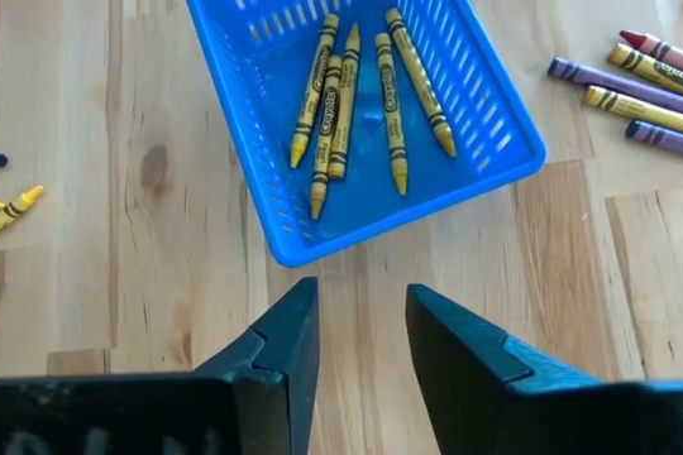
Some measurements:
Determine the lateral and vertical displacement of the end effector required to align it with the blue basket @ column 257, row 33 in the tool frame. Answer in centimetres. left: 5.4 cm, up: 7.8 cm
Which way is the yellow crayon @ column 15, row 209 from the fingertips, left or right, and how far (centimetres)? left: 20.3 cm
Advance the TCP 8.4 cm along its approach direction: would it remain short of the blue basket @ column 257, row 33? yes
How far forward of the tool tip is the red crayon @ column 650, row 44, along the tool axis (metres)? 0.131 m
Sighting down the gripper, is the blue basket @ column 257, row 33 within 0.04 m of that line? no
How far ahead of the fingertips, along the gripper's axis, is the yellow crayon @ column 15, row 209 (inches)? 5.4 in
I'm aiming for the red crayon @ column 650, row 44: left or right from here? right
